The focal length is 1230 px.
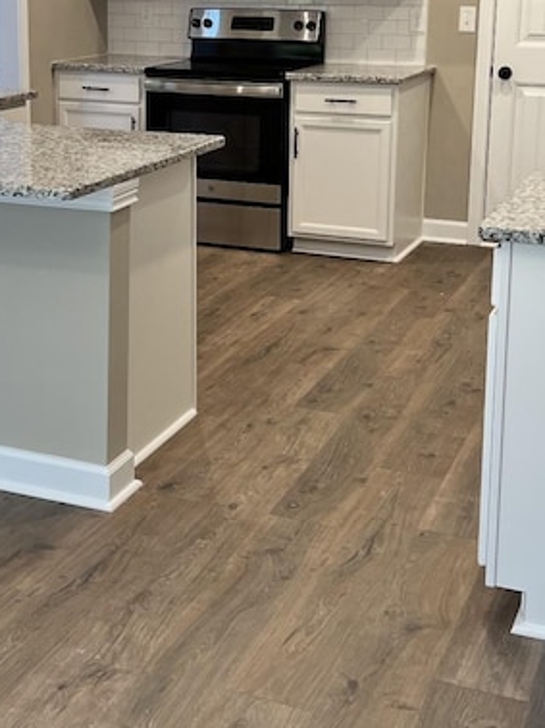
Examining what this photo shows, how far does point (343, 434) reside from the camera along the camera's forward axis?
389 centimetres

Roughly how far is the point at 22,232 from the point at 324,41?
3394mm

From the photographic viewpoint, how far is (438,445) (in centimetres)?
382

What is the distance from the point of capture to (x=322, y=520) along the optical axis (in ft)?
10.9

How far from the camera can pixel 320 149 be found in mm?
5789

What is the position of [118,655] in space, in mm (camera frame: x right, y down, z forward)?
(-328, 608, 2683)

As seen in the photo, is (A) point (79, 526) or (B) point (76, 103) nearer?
(A) point (79, 526)

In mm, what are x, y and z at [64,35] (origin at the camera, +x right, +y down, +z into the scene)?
(-1078, -1702, 6214)

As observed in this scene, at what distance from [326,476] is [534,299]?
117 cm

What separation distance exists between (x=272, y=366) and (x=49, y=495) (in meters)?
1.29

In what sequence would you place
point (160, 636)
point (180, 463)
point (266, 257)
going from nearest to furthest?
1. point (160, 636)
2. point (180, 463)
3. point (266, 257)

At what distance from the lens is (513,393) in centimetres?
267

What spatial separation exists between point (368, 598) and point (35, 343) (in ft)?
3.54

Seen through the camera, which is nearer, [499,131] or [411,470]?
[411,470]

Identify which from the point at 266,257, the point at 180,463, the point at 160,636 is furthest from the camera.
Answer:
the point at 266,257

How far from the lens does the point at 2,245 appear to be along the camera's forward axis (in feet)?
10.6

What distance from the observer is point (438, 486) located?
3.55 m

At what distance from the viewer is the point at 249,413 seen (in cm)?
401

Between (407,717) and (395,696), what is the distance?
0.23 ft

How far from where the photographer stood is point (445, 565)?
3120 mm

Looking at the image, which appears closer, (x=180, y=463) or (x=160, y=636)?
(x=160, y=636)

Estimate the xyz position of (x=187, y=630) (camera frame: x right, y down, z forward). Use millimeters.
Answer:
(-189, 576, 2789)

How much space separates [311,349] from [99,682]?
87.7 inches
